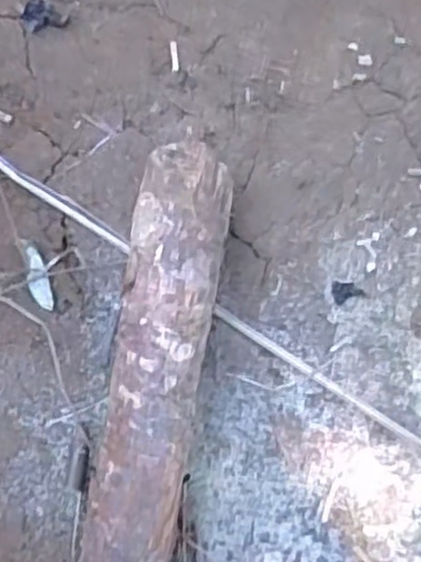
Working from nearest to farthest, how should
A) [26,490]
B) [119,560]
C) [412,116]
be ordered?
[119,560] → [26,490] → [412,116]

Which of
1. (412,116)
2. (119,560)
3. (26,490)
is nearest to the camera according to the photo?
(119,560)

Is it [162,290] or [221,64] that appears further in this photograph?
[221,64]

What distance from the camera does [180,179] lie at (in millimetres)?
513

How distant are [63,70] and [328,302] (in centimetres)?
27.4

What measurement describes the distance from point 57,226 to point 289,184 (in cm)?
18.6

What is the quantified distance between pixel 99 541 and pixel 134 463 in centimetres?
6.0

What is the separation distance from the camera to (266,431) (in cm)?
55.6

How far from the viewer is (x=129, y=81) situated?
0.561 m

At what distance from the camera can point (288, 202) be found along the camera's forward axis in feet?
1.879

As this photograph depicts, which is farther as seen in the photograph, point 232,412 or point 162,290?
point 232,412

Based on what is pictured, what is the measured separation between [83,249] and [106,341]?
0.238 feet

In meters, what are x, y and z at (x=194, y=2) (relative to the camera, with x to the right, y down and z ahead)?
(-0.013, -0.216, 0.573)

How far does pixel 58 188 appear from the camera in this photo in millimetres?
547

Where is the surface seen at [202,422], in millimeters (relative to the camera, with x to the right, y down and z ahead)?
(-6, 112, 549)

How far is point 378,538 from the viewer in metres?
0.564

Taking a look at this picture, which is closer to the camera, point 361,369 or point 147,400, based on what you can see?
point 147,400

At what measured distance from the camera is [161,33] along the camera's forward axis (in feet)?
1.864

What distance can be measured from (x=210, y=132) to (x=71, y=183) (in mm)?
116

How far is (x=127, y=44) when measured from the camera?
56.3 centimetres

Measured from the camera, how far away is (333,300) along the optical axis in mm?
574

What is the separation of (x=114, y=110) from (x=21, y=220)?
11.1 centimetres

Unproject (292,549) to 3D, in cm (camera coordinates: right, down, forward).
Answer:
(6.6, 21.6, 55.2)
